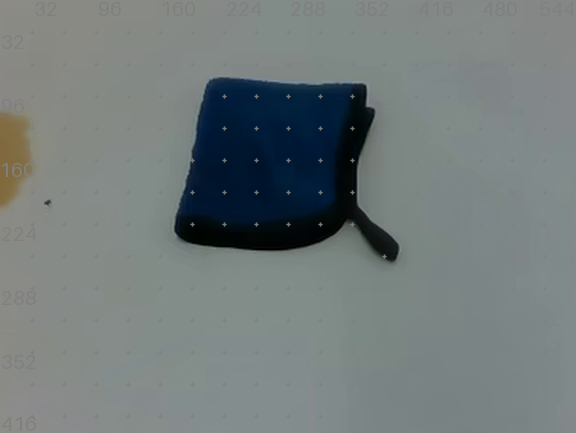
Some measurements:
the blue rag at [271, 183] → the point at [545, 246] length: 17 cm.
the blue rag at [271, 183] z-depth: 58 cm.
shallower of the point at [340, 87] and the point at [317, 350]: The point at [317, 350].
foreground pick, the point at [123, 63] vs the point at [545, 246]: The point at [545, 246].
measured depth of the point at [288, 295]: 55 cm.
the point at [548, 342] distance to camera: 52 cm.
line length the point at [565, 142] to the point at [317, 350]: 21 cm.
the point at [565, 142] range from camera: 60 cm.
